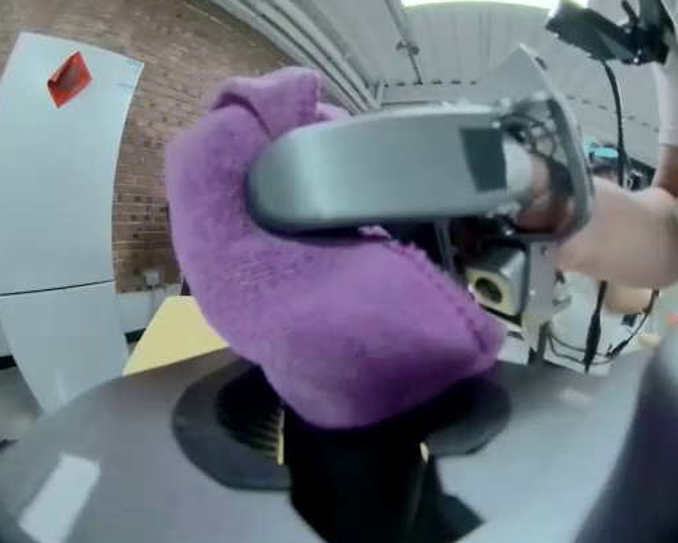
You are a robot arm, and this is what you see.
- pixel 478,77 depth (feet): 4.3
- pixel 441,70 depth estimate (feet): 4.6
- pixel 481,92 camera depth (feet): 4.7
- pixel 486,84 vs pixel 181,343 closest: pixel 181,343
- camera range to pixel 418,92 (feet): 5.9
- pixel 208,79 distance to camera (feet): 2.8
